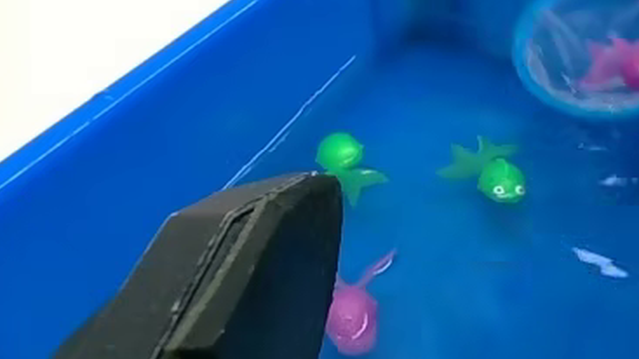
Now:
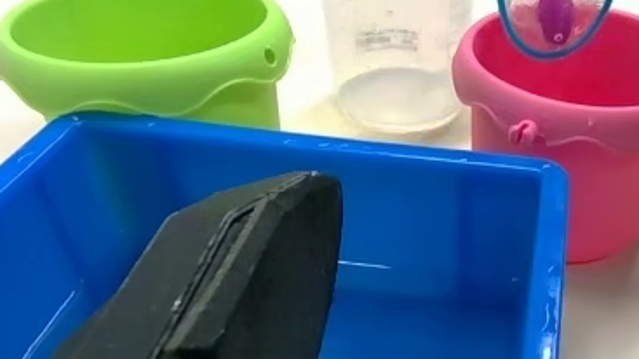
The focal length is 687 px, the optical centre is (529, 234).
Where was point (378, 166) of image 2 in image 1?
out of view
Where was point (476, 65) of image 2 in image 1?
out of view
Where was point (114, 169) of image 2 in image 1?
out of view
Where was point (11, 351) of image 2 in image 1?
[327, 70]
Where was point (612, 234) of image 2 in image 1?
out of view
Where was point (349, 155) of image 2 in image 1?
out of view
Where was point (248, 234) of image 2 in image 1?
on the gripper
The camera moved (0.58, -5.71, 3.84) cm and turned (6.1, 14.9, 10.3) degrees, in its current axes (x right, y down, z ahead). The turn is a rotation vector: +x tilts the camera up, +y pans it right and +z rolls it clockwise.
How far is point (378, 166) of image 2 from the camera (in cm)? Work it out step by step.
Same point in image 1: out of view, so can't triangulate
Depth by eye ≈ 25.3 cm
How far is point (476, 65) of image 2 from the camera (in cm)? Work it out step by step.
Same point in image 1: out of view, so can't triangulate
Depth by eye ≈ 27.9 cm
